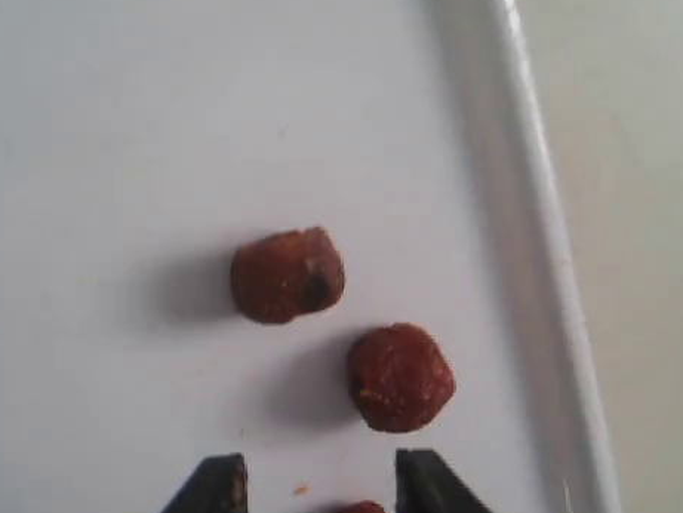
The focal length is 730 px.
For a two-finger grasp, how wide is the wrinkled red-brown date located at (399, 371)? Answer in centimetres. Roughly 2.5 cm.
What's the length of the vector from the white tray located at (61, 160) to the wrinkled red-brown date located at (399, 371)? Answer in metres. Roughly 0.094 m in a straight line.
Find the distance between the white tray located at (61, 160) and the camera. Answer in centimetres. It's roughly 16.7 cm from the lens.
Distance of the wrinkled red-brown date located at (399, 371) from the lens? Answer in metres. Roughly 0.180 m from the viewpoint.
